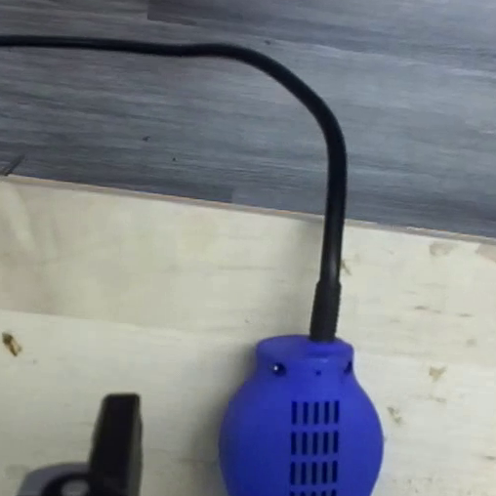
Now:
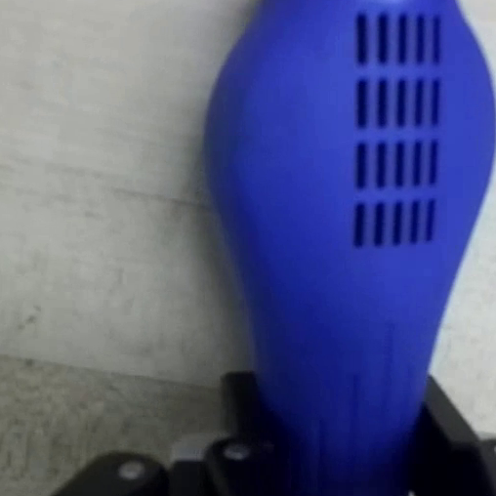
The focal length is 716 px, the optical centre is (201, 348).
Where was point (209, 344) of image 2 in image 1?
out of view
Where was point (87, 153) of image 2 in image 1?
[159, 440]
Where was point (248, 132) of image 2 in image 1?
[255, 460]
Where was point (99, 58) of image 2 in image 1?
[165, 389]
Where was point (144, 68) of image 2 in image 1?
[191, 393]
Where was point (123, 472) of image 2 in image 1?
on the gripper
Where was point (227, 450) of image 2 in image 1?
on the gripper
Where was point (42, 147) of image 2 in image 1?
hidden
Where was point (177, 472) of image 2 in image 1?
on the gripper
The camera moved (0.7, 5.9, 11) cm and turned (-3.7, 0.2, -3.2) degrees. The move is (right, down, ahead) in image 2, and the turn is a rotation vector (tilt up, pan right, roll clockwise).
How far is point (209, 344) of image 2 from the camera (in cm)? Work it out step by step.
In image 1: out of view, so can't triangulate
Depth ≈ 17.1 cm
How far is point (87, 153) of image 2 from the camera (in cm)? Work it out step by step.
In image 1: (159, 440)
Lens distortion: small
Without the rotation = (159, 440) rotated by (3.7, -0.2, 3.2) degrees = (153, 391)
Disparity in y = 391 - 153 = 238 px
Pixels from centre = 391 - 348 = 43 px
Depth = (focal length · move down - pixels from centre · move ahead) / disparity = (716 · 5.9 - 43 · 11) / 238 = (4224.4 - 473) / 238 = 3751.4 / 238 = 15.8 cm
